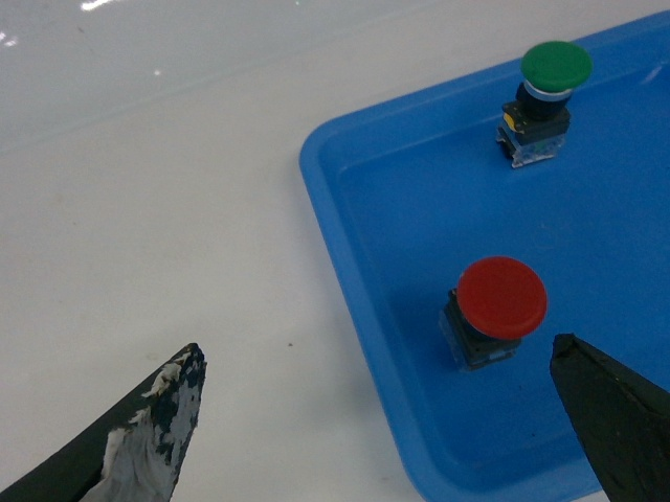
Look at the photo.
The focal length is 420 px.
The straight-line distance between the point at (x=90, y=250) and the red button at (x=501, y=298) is 29.9 centimetres.
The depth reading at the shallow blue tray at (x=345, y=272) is 25.1 centimetres.
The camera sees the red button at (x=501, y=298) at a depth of 18.5 centimetres.
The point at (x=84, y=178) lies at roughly 36.0 centimetres from the camera.
